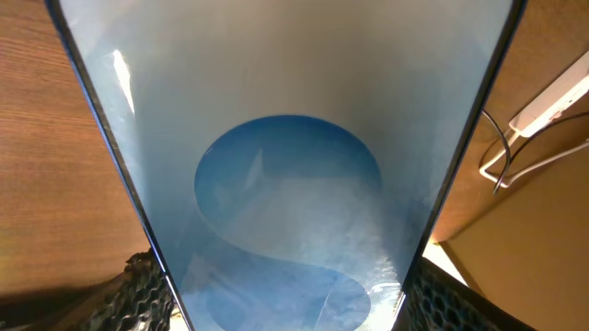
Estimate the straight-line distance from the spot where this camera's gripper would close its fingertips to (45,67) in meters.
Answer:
0.19

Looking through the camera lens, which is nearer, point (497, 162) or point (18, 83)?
point (18, 83)

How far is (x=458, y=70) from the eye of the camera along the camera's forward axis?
0.195 feet

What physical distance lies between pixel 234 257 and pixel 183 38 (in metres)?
0.06

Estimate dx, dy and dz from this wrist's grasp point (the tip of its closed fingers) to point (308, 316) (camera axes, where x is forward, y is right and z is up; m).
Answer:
(0.006, 0.005, -0.017)

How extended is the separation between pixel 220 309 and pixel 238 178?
0.05 m

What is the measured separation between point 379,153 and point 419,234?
29 millimetres

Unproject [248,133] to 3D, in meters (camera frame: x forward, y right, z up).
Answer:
(0.066, -0.010, 0.007)

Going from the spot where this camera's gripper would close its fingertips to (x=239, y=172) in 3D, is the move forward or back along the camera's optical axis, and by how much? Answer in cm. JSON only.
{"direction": "back", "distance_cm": 2.5}

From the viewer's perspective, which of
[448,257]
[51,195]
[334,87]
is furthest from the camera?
[448,257]

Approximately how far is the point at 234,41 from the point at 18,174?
0.822 ft

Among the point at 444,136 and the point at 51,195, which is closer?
the point at 444,136

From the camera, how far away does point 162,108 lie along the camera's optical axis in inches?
2.43

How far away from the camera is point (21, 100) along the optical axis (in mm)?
181

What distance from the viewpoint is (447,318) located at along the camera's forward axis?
72mm

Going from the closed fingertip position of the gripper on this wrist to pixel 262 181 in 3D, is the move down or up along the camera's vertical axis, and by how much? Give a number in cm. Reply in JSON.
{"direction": "up", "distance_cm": 3.0}

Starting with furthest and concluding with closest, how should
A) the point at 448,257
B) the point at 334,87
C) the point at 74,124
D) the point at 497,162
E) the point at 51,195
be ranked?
1. the point at 448,257
2. the point at 497,162
3. the point at 51,195
4. the point at 74,124
5. the point at 334,87

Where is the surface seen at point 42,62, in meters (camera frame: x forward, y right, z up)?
(0.172, -0.147, 0.060)

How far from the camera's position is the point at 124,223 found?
29.8 centimetres

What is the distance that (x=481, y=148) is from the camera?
495 millimetres

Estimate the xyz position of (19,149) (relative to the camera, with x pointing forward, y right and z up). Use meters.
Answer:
(0.203, -0.189, 0.012)

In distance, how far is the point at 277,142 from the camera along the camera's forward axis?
0.07 meters

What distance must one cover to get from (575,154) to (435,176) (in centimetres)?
87.1

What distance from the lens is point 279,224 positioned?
0.259 feet

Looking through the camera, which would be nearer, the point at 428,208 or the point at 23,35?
the point at 428,208

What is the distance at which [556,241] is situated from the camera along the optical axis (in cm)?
71.3

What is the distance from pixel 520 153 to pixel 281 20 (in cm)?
68.8
